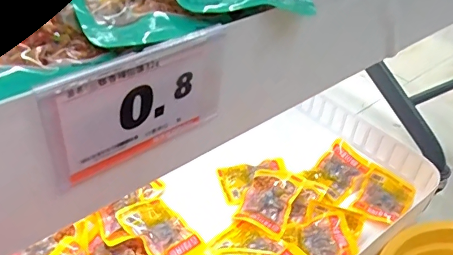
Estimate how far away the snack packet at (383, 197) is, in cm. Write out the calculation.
Edge pixels: (362, 182), (408, 209)
Real size ≈ 8.9 cm
Size in pixels = √((408 − 362)² + (209 − 182)²) = 53 px
Focal length ≈ 440 px
Depth = focal length × real size / size in pixels = 440 × 8.9 / 53 = 73.9 cm
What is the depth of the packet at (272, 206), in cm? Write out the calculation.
Edge pixels: (292, 174), (267, 232)
Real size ≈ 10.0 cm
Size in pixels = √((292 − 267)² + (232 − 174)²) = 63 px
Depth = focal length × real size / size in pixels = 440 × 10.0 / 63 = 69.8 cm
